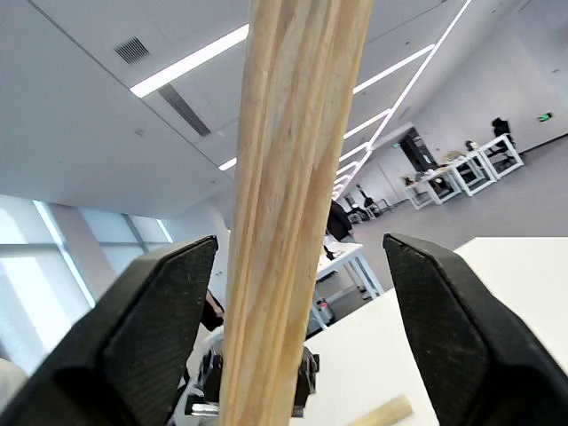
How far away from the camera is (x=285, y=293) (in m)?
0.087

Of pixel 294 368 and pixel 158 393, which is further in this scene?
pixel 294 368

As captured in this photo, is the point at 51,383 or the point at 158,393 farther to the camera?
the point at 158,393

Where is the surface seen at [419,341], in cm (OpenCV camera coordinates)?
(3.6, 3.3, 7.8)

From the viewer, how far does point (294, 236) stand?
0.092m

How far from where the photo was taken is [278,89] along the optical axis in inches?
3.68

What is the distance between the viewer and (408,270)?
8.4cm

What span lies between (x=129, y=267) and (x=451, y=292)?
0.256 feet

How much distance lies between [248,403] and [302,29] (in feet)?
0.409

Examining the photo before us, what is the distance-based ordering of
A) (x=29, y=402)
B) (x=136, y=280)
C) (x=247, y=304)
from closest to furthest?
(x=29, y=402) < (x=136, y=280) < (x=247, y=304)

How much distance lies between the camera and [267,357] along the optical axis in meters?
0.086

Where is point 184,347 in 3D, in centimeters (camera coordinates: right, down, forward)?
(-3.3, 3.6, 8.0)

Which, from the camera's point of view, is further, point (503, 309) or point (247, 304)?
point (247, 304)

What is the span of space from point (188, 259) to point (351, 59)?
0.086 metres

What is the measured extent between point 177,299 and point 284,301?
31 millimetres

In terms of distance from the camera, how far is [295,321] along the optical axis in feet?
0.289

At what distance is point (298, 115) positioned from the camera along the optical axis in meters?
0.093

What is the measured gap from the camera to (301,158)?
0.093m

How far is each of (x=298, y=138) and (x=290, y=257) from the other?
41 millimetres

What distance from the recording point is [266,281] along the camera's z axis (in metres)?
0.090

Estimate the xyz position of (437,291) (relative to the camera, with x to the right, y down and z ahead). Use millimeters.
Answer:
(35, 16, 67)

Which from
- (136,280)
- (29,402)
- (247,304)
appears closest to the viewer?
(29,402)

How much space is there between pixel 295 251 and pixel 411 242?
0.125 ft
